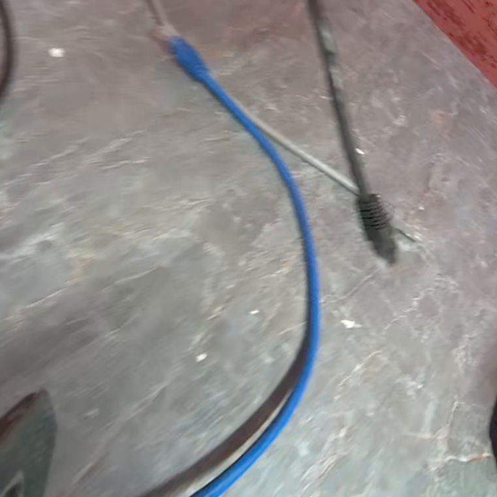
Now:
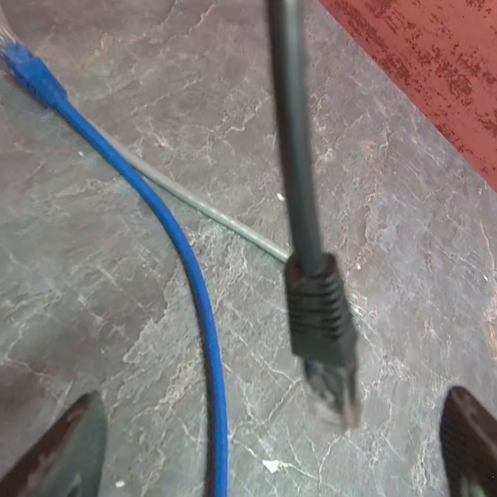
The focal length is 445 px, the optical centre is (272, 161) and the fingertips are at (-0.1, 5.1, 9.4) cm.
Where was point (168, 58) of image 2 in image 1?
[273, 42]
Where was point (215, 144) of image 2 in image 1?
[310, 109]
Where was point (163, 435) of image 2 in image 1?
[279, 291]
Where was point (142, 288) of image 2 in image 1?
[262, 203]
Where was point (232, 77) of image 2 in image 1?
[322, 57]
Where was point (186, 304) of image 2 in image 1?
[291, 217]
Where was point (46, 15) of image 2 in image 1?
[189, 14]
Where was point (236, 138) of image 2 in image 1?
[325, 104]
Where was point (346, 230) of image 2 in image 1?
[413, 179]
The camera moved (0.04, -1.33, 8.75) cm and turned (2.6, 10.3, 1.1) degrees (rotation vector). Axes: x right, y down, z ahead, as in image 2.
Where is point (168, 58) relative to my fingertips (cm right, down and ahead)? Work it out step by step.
In image 1: (273, 42)
Lens distortion: small, but non-square pixels can throw off triangulation
Estimated depth: about 30.9 cm
Right of the camera: about -7.2 cm
Down from the camera: about -6.7 cm
From the fingertips = (right, down, depth) - fingertips = (-7.2, -6.7, 30.9) - (-0.1, 5.1, 9.4) = (-7.1, -11.8, 21.5) cm
Between the fingers? no
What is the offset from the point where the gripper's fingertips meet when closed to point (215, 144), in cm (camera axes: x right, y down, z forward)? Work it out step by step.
In image 1: (310, 109)
Lens distortion: small, but non-square pixels can throw off triangulation
Estimated depth: about 28.4 cm
Right of the camera = (x - centre x) * depth / focal length = (215 - 272) * 28.4 / 445 = -3.6 cm
Down from the camera = (y - centre y) * depth / focal length = (144 - 161) * 28.4 / 445 = -1.1 cm
From the fingertips = (right, down, depth) - fingertips = (-3.6, -1.1, 28.4) - (-0.1, 5.1, 9.4) = (-3.5, -6.2, 19.0) cm
Between the fingers? no
